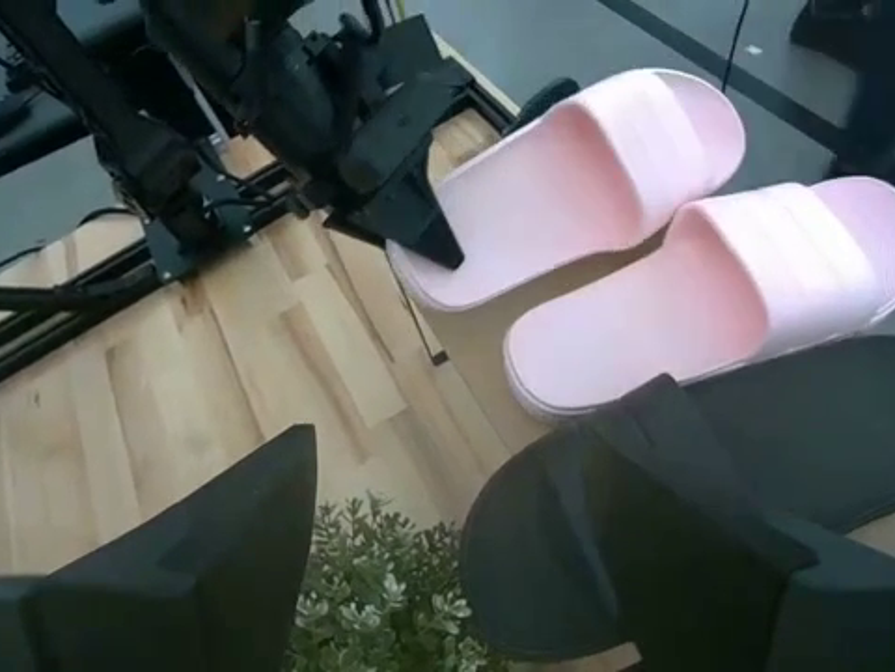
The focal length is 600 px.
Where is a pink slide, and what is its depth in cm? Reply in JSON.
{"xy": [584, 180], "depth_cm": 40.2}
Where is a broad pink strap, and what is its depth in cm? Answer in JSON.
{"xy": [797, 249], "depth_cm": 32.0}
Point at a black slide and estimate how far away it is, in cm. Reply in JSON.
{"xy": [854, 422], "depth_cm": 28.1}
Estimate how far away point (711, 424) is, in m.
0.296
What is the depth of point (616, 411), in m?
0.296
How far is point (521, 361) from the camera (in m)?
0.355
